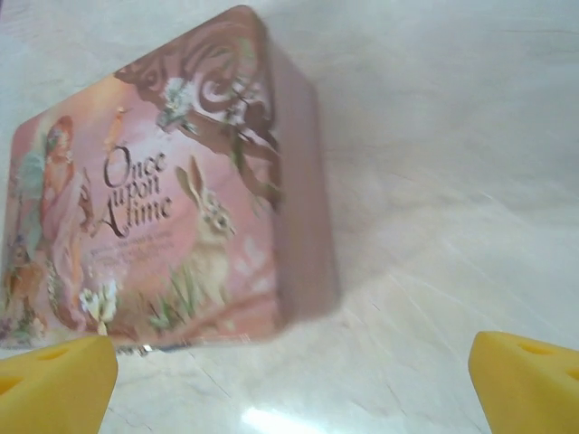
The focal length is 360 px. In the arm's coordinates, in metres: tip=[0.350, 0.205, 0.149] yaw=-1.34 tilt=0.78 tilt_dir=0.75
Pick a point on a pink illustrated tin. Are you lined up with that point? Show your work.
Pink illustrated tin: pixel (167, 216)
Where the gripper would land if lowered vertically: (392, 316)
Error right in the picture: about -0.102 m
Error up in the picture: about 0.057 m
Picture right, in the arm's axes = (cos(yaw), sin(yaw)) = (cos(-1.34), sin(-1.34)) = (0.229, -0.973)
Picture up, in the arm's axes = (-sin(yaw), cos(yaw)) = (0.973, 0.229)
Move = error right * picture right + error up * picture up = -0.102 * (0.229, -0.973) + 0.057 * (0.973, 0.229) = (0.032, 0.112) m
Target = tip + move = (0.350, 0.205) + (0.032, 0.112) = (0.382, 0.317) m
Length of the move = sqrt(0.032^2 + 0.112^2) = 0.116 m
Lined up (within 0.02 m)? 0.116 >= 0.02, so no
